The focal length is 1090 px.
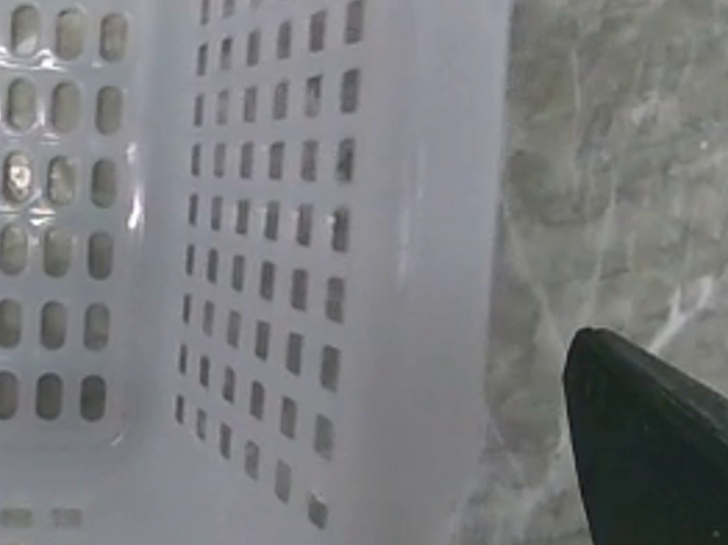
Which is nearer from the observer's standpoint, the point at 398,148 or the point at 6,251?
the point at 398,148

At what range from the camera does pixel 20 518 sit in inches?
9.28

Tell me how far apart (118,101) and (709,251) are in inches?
5.84

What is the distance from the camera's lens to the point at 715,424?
108 millimetres

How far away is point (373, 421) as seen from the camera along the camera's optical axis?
0.494ft

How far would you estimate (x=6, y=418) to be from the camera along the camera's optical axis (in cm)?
24.0

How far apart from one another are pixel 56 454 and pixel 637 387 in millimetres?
157

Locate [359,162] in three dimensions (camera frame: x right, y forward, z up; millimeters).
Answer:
(-1, 155, 16)

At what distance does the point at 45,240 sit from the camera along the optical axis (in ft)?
0.784

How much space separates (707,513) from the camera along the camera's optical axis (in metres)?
0.103

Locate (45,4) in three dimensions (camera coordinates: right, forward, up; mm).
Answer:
(-70, 234, 59)

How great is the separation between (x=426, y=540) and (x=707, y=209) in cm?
15.2

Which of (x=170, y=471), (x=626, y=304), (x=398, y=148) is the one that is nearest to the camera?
(x=398, y=148)

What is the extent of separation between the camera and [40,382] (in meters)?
0.241

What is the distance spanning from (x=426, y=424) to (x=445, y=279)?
0.020 meters

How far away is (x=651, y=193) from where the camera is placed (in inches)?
10.62

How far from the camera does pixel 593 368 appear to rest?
0.467 ft

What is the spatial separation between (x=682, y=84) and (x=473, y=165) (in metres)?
0.139

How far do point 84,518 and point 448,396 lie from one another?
0.387 feet

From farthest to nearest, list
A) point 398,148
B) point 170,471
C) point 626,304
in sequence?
1. point 626,304
2. point 170,471
3. point 398,148

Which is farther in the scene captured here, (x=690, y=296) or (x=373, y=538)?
(x=690, y=296)

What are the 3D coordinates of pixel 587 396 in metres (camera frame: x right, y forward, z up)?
(0.029, 0.145, -0.016)

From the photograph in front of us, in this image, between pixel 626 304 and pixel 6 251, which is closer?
pixel 6 251
